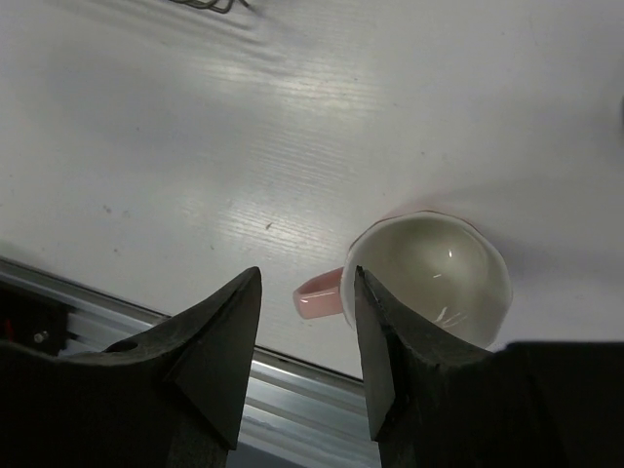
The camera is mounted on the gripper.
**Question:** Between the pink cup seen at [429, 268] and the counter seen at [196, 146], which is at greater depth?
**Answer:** counter

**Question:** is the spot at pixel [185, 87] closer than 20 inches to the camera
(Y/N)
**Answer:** Y.

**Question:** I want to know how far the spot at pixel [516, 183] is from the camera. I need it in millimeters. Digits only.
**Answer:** 277

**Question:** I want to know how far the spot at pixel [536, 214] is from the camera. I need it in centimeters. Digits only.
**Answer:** 27.7

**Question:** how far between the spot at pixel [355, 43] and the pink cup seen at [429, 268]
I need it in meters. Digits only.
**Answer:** 0.179

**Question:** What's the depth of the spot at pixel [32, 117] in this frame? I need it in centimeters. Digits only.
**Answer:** 36.8

